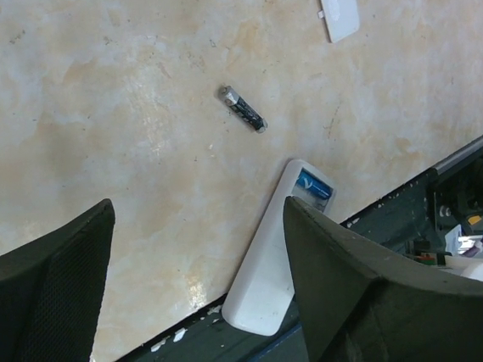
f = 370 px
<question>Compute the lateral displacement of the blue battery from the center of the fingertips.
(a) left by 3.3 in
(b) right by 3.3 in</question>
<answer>(b)</answer>
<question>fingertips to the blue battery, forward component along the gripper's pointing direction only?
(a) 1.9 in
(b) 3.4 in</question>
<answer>(b)</answer>
